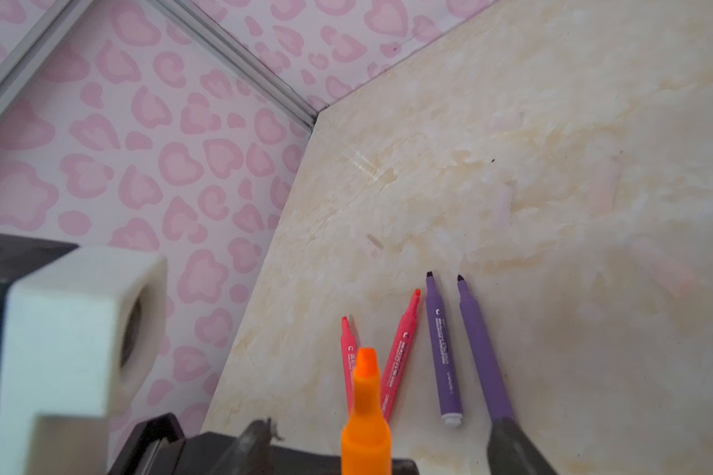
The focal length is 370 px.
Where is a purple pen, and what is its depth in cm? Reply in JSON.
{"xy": [434, 302], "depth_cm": 32.6}
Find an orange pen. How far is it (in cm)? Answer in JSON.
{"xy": [367, 435], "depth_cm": 10.6}
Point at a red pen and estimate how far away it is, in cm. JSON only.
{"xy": [408, 325], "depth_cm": 33.6}
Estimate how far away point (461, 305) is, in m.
0.304
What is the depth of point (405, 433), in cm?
30.2
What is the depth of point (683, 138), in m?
0.252
